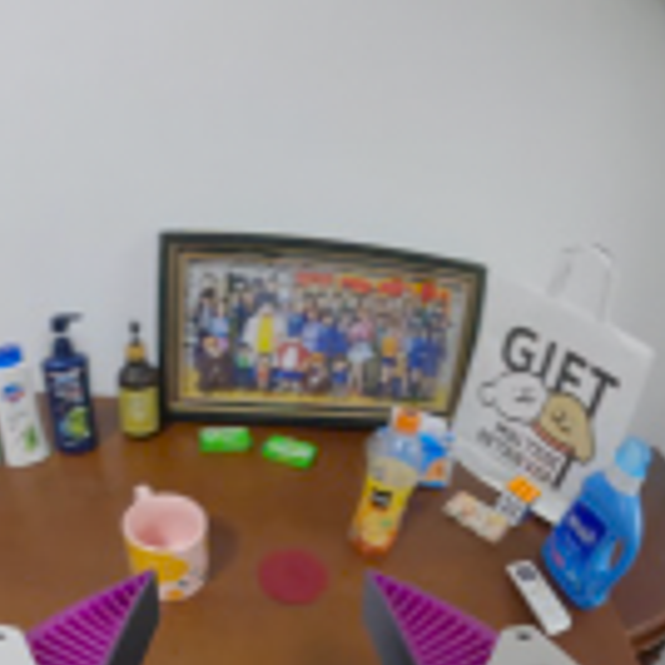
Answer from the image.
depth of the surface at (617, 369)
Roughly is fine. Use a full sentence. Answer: Judging by eye, the surface at (617, 369) is 561 millimetres from the camera.
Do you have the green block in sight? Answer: Yes.
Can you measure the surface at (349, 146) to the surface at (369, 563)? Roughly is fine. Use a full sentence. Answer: From the surface at (349, 146) to the surface at (369, 563) it is 714 millimetres.
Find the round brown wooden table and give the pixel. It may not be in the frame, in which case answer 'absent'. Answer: (255, 647)
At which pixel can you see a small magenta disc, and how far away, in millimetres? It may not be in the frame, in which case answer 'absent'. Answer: (290, 578), 480 millimetres
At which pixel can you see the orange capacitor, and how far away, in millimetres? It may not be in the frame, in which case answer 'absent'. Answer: absent
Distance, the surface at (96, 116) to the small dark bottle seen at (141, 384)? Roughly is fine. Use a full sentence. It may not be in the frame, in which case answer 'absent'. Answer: A straight line from the surface at (96, 116) to the small dark bottle seen at (141, 384) would be 524 millimetres long.
